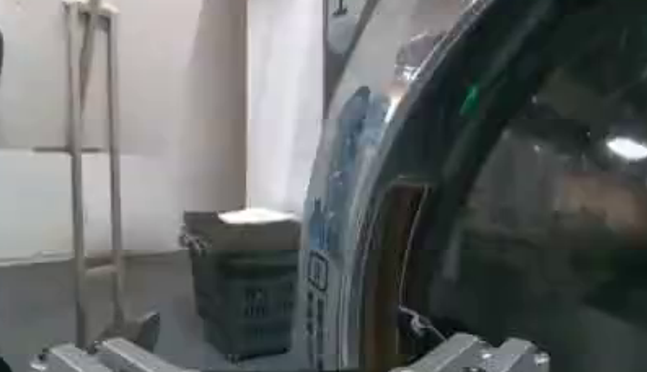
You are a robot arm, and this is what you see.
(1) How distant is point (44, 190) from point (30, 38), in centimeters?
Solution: Looks like 188.0 cm.
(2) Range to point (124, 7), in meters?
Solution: It's about 1.351 m away.
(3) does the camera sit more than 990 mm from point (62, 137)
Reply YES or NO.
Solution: YES
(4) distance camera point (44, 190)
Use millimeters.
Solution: Maybe 2825 mm.
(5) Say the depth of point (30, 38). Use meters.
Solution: The depth is 1.192 m.
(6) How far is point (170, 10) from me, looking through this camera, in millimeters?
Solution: About 1446 mm.
